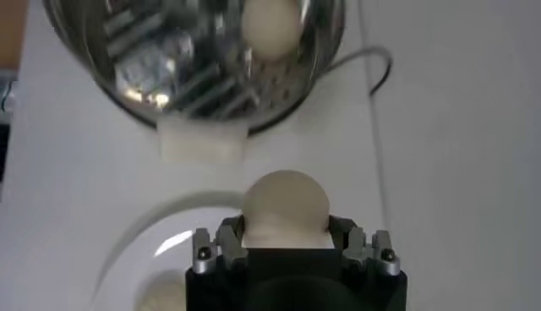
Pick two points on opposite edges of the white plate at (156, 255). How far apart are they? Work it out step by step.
Physical size ≈ 7.7 cm
Edges: (144, 231), (172, 271)
Size in pixels = √((172 − 144)² + (271 − 231)²) = 49 px
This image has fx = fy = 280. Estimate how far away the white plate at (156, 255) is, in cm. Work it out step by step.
Distance from the camera = focal length × physical size ÷ size in pixels = 280 × 7.7 ÷ 49 = 44.0 cm
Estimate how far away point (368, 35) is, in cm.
54.4
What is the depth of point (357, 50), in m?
0.603
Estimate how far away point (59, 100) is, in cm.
45.8
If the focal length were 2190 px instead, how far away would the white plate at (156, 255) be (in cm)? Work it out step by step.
Distance from the camera = focal length × physical size ÷ size in pixels = 2190 × 7.7 ÷ 49 = 344.1 cm
